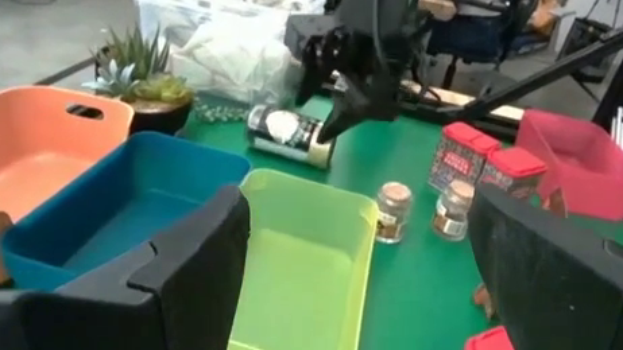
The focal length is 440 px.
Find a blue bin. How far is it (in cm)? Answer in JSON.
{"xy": [161, 174], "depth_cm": 45.7}
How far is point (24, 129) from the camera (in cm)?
46.0
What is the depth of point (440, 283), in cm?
42.4
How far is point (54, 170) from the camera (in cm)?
45.9
